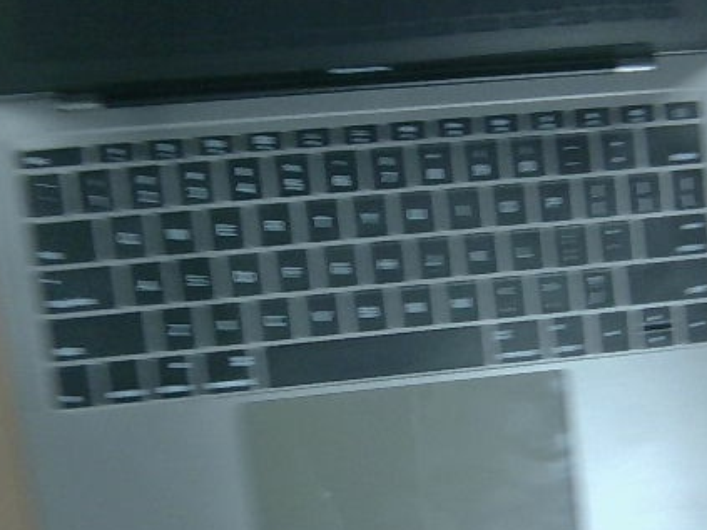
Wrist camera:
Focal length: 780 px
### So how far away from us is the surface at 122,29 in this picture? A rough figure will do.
About 25 cm from the camera.

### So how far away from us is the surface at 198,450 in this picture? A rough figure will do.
About 30 cm from the camera.

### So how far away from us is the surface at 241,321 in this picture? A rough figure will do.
About 30 cm from the camera.

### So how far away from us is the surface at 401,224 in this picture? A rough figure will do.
About 30 cm from the camera.

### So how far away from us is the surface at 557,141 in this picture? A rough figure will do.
About 30 cm from the camera.

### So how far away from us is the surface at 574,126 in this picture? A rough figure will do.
About 30 cm from the camera.

